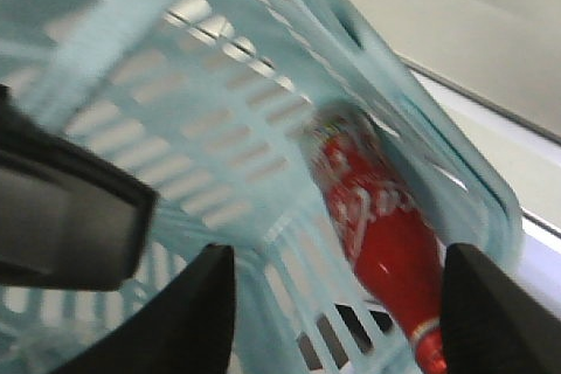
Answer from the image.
The light blue basket is at a depth of 4.4 inches.
From the hand's current position, the light blue basket is to the left.
In the wrist view, the vertical jog that puts the tool tip in line with the light blue basket is 2.1 inches up.
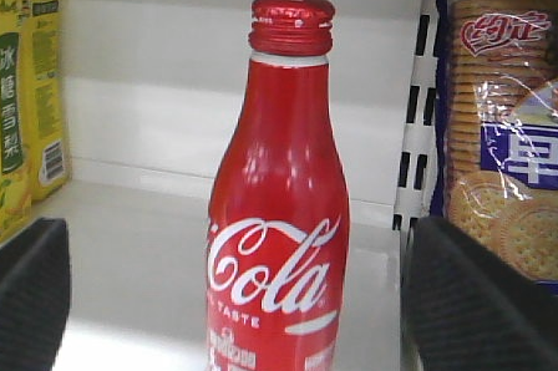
The coke is at a depth of 7.9 inches.
From the hand's current position, the coke is to the right.
